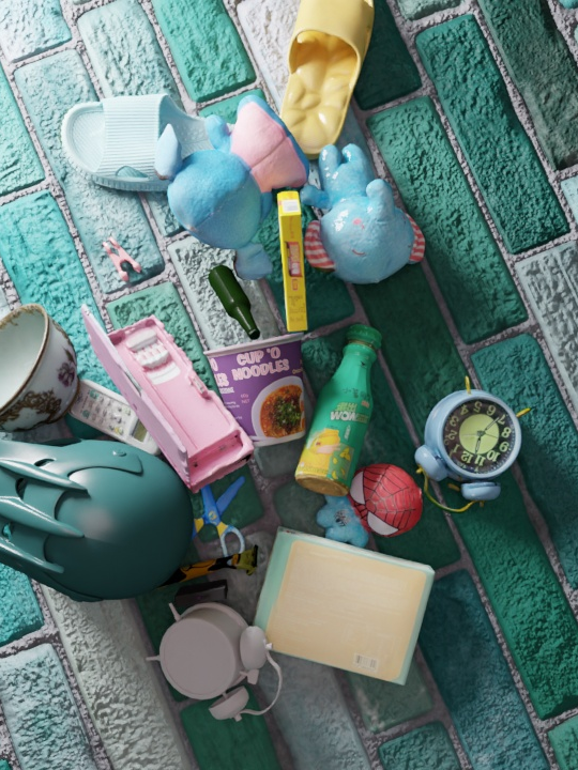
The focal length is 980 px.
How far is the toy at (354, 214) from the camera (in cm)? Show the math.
Opposite edges: (354, 144), (355, 284)
Real size ≈ 17.2 cm
Size in pixels = √((355 - 354)² + (284 - 144)²) = 140 px
Depth = focal length × real size / size in pixels = 980 × 17.2 / 140 = 120.4 cm
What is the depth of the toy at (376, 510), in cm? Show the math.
Opposite edges: (316, 514), (422, 514)
Real size ≈ 12.8 cm
Size in pixels = 422 - 316 = 106 px
Depth = focal length × real size / size in pixels = 980 × 12.8 / 106 = 118.3 cm
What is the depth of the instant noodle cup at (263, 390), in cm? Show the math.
Opposite edges: (253, 340), (276, 444)
Real size ≈ 12.7 cm
Size in pixels = √((276 - 253)² + (444 - 340)²) = 107 px
Depth = focal length × real size / size in pixels = 980 × 12.7 / 107 = 116.3 cm
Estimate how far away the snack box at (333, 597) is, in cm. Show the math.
Opposite edges: (262, 584), (421, 627)
Real size ≈ 19.6 cm
Size in pixels = √((421 - 262)² + (627 - 584)²) = 165 px
Depth = focal length × real size / size in pixels = 980 × 19.6 / 165 = 116.4 cm
